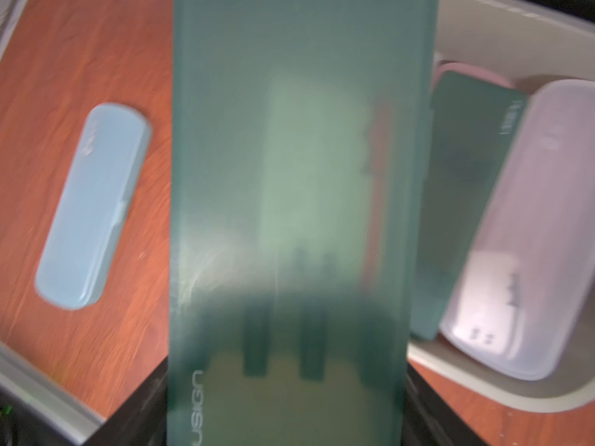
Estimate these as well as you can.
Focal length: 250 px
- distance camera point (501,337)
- That's 19.6cm.
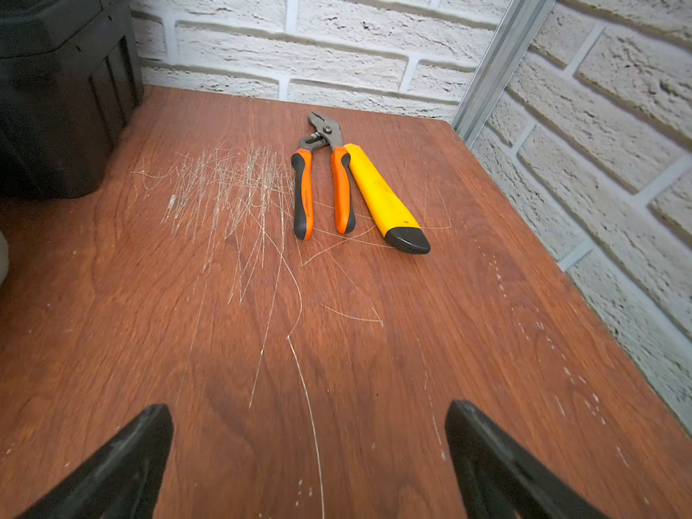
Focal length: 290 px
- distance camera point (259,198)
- That's 25.0cm.
